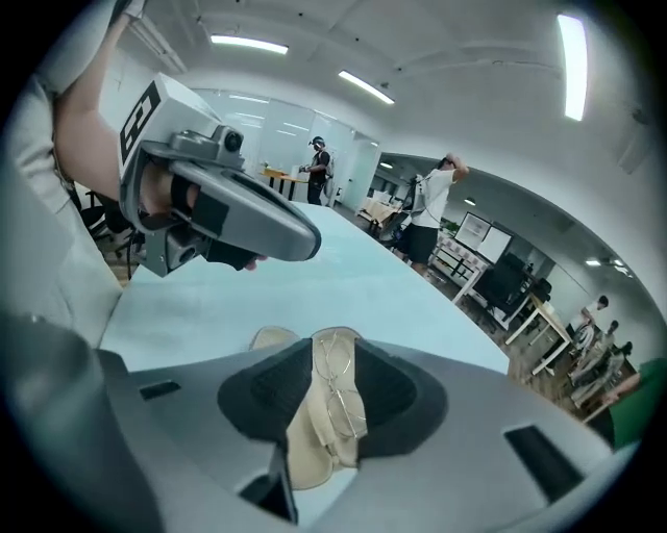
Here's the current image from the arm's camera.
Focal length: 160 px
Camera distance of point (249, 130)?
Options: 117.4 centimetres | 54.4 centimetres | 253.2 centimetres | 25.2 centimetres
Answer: 253.2 centimetres
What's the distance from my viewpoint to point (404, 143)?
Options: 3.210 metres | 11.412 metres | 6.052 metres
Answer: 3.210 metres
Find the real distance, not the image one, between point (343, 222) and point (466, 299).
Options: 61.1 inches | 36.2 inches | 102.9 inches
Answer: 102.9 inches
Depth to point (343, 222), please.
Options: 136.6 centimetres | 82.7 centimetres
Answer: 82.7 centimetres
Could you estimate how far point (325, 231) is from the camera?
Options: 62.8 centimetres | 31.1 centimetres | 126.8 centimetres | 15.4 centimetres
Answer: 62.8 centimetres
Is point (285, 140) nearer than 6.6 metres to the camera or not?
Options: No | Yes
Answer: Yes
